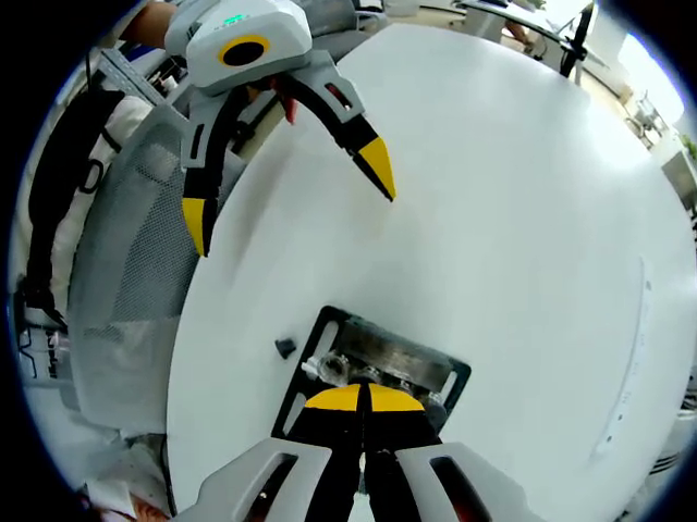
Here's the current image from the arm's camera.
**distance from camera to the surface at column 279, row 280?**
The surface at column 279, row 280 lies at roughly 214 millimeters from the camera.

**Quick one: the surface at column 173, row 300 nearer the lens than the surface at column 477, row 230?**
no

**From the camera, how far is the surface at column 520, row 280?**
The z-distance from the camera to the surface at column 520, row 280 is 180 millimeters.

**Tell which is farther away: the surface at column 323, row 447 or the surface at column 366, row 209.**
As for the surface at column 323, row 447 and the surface at column 366, row 209, the farther away is the surface at column 366, row 209.

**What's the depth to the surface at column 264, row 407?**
From where the picture was taken, the surface at column 264, row 407 is about 193 millimeters away.

